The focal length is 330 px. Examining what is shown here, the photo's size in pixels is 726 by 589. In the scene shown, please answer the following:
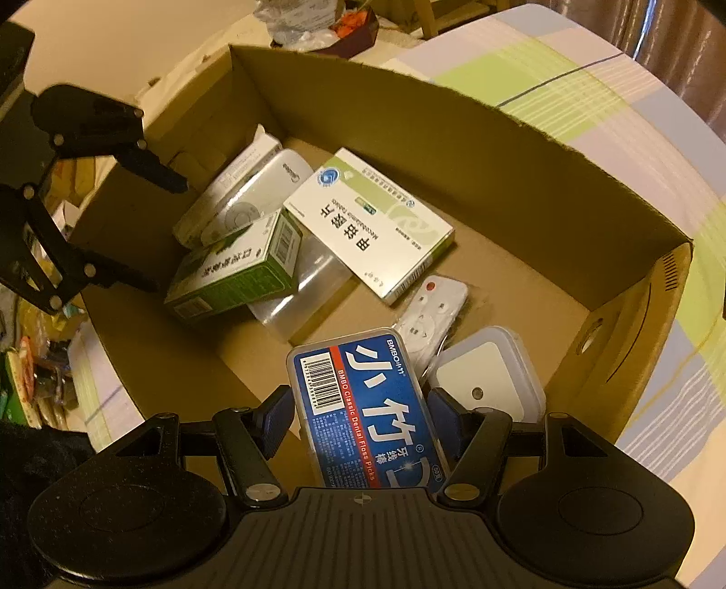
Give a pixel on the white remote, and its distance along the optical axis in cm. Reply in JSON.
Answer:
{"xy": [429, 312], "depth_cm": 22.2}

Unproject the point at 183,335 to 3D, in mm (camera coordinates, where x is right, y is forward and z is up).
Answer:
(-146, 250, -18)

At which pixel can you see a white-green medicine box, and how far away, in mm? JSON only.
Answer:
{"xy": [367, 226], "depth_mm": 238}

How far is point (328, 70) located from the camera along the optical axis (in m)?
0.17

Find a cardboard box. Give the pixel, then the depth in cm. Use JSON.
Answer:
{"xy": [453, 132], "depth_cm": 15.7}

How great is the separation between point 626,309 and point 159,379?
245mm

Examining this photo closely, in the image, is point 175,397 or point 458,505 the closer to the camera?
point 458,505

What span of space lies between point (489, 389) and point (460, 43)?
15.14 inches

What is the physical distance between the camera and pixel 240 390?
246mm

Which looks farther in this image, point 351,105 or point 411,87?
point 351,105

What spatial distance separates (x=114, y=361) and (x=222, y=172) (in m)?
0.20

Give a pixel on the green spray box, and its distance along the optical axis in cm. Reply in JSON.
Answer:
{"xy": [236, 271], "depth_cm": 20.9}

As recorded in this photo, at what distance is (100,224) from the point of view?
20.5cm

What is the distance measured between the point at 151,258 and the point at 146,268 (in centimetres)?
1.0

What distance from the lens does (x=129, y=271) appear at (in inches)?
6.69

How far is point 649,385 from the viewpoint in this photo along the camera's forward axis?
0.18 meters

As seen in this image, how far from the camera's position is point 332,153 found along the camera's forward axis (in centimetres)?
29.1

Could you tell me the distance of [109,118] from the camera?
144mm

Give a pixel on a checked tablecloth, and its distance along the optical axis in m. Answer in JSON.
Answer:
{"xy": [590, 91], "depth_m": 0.244}

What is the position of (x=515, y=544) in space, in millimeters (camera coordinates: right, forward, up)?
(23, 39, -35)

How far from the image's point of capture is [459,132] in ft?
0.51
